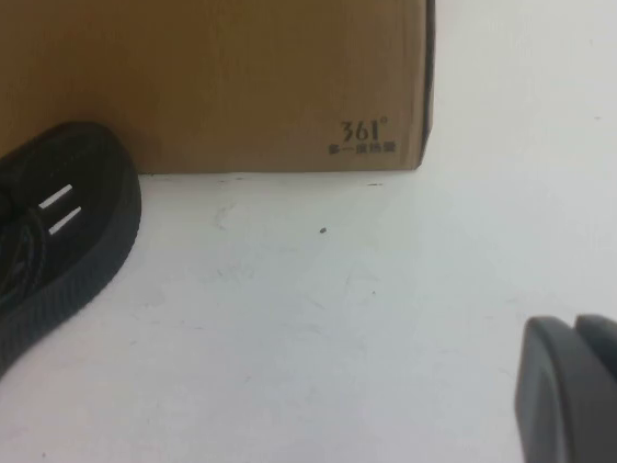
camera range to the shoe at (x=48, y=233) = 33.4 cm
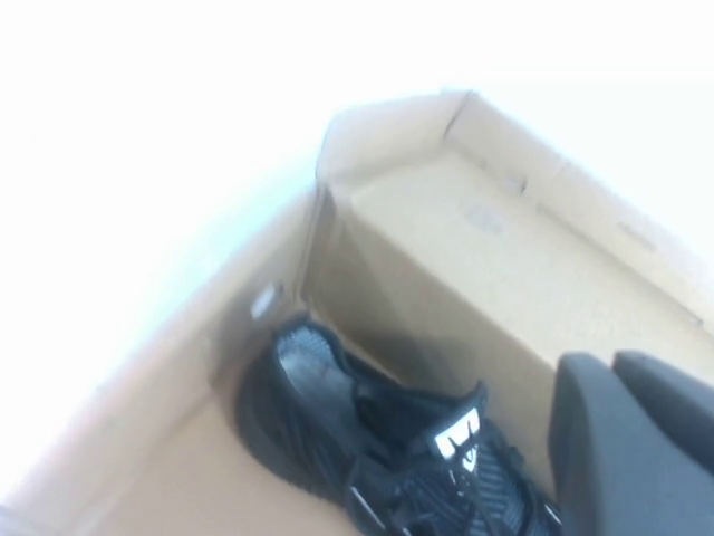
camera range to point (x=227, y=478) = 37.4 cm
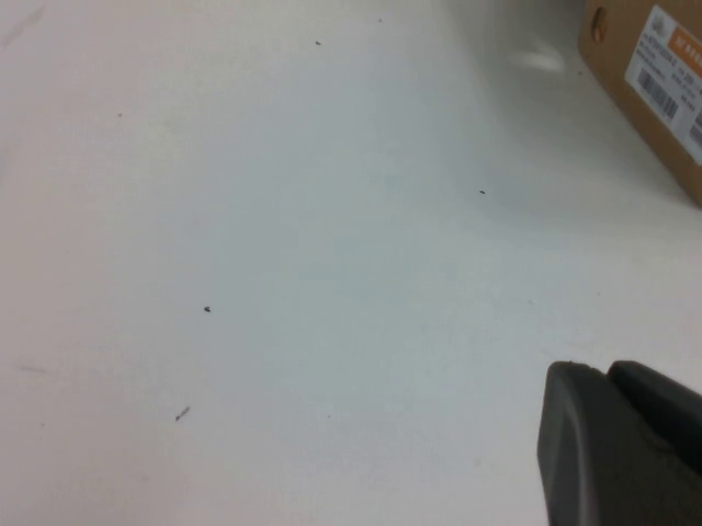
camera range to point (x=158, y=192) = 33.3 cm
